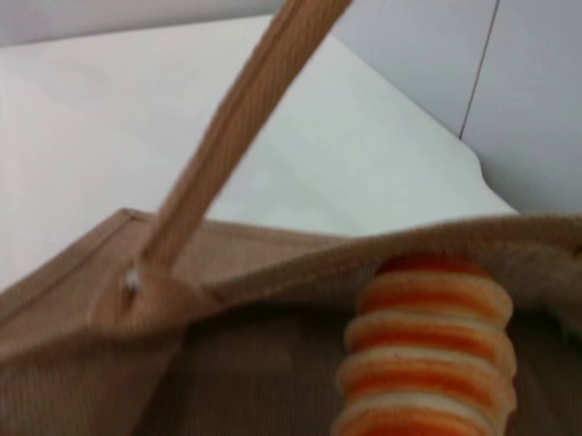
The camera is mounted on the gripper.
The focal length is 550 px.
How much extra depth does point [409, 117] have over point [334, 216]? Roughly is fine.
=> approximately 134mm
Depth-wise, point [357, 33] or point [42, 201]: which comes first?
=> point [42, 201]
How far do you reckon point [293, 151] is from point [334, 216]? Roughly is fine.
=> approximately 102mm
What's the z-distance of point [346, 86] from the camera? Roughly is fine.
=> approximately 619mm
